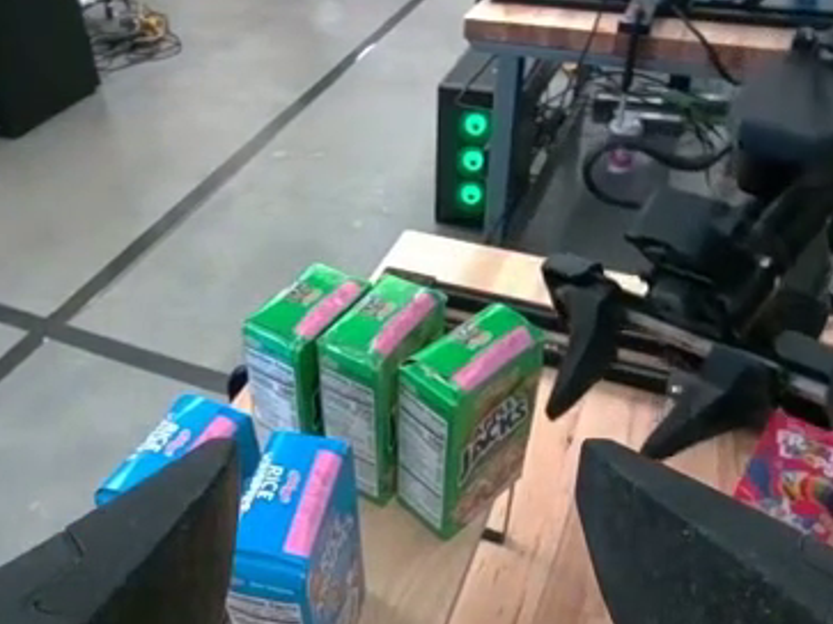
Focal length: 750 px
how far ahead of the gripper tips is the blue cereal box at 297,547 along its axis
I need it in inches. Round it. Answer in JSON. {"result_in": 6}
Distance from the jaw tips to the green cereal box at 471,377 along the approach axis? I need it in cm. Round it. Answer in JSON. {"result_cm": 25}
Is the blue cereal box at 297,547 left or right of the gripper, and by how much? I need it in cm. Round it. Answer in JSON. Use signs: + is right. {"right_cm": -3}
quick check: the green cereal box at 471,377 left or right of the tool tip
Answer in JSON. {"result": "right"}
